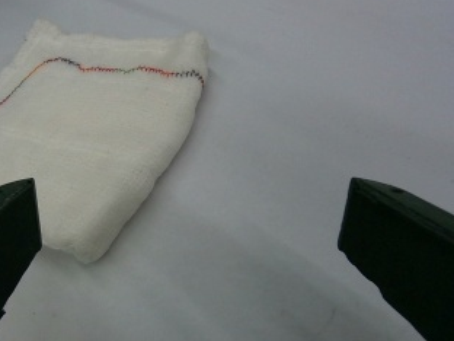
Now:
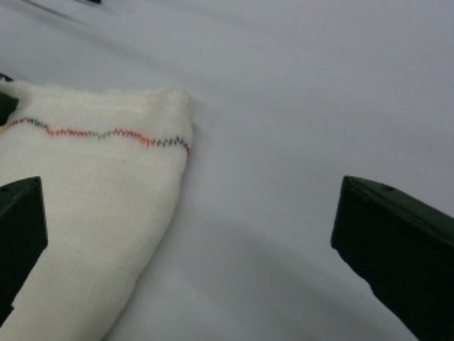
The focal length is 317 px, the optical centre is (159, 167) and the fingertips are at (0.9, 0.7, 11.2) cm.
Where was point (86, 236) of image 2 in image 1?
[114, 142]
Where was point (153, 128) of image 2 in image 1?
[172, 63]
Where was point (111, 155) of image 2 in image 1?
[135, 84]
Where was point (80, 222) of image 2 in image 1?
[109, 132]
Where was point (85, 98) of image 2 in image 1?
[112, 43]
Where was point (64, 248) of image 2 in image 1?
[95, 151]
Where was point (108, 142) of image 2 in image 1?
[132, 75]
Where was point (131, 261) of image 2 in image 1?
[152, 161]
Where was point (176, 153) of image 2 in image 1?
[192, 83]
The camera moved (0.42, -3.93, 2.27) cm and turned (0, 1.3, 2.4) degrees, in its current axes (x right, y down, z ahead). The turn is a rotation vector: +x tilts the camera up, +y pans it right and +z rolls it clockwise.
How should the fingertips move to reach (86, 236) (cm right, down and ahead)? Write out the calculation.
Same point in image 1: (114, 142)
Lens distortion: small
With the camera's turn undone = (114, 142) rotated by (0, -1.3, -2.4) degrees = (106, 144)
Shift in y = 144 − 236 = -92 px
Pixels from centre = 144 − 167 = -23 px
Depth = (focal length × move down − pixels from centre × move ahead) / shift = (317 × (-3.93) − (-23) × 2.27) / (-92) = (-1245.81 − (-52.21)) / (-92) = -1193.6 / (-92) = 13.0 cm
Right of the camera = (x − centre x) × depth / focal length = (86 − 159) × 13.0 / 317 = -3.0 cm
Down from the camera = (y − centre y) × depth / focal length = (236 − 167) × 13.0 / 317 = 2.8 cm
Offset = (right, down, depth) − fingertips = (-3.0, 2.8, 13.0) − (0.9, 0.7, 11.2) = (-3.9, 2.1, 1.8) cm
Would the fingertips close on that exact spot? no
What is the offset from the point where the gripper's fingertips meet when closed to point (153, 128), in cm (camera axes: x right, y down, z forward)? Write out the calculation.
Same point in image 1: (172, 63)
Lens distortion: small
With the camera's turn undone = (172, 63) rotated by (0, -1.3, -2.4) degrees = (160, 63)
Shift in y = 63 − 128 = -65 px
Pixels from centre = 63 − 167 = -104 px
Depth = (focal length × move down − pixels from centre × move ahead) / shift = (317 × (-3.93) − (-104) × 2.27) / (-65) = (-1245.81 − (-236.08)) / (-65) = -1009.73 / (-65) = 15.5 cm
Right of the camera = (x − centre x) × depth / focal length = (153 − 159) × 15.5 / 317 = -0.3 cm
Down from the camera = (y − centre y) × depth / focal length = (128 − 167) × 15.5 / 317 = -1.9 cm
Offset = (right, down, depth) − fingertips = (-0.3, -1.9, 15.5) − (0.9, 0.7, 11.2) = (-1.2, -2.6, 4.3) cm
Would the fingertips close on that exact spot? no
